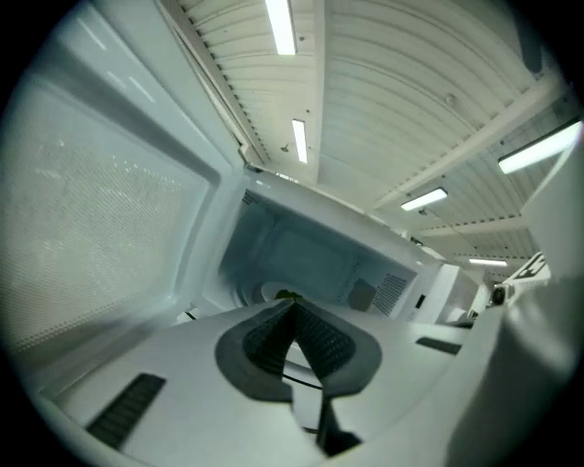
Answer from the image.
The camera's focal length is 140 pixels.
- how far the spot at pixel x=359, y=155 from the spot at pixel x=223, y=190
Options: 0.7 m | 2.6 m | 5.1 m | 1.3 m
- 2.6 m
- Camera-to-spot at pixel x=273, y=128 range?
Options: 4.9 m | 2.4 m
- 2.4 m
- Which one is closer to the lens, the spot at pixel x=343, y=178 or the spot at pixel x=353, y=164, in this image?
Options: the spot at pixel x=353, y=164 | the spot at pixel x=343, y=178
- the spot at pixel x=353, y=164
